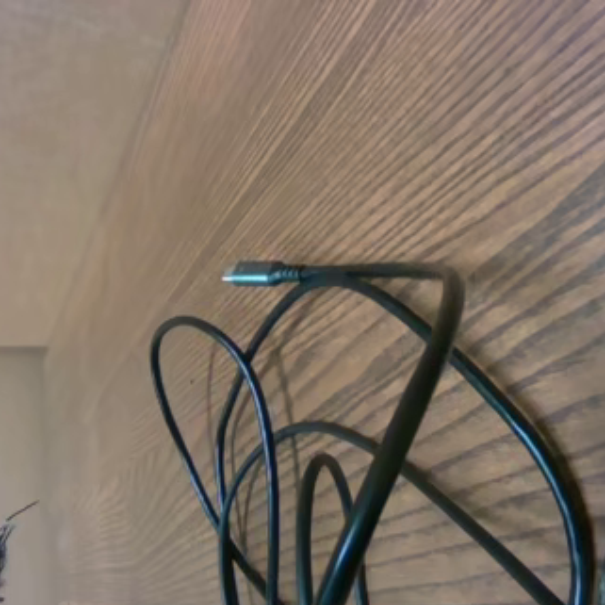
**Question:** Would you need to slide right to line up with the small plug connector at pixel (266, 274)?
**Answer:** no

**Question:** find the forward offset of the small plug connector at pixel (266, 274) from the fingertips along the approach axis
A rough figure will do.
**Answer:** About 8 inches.

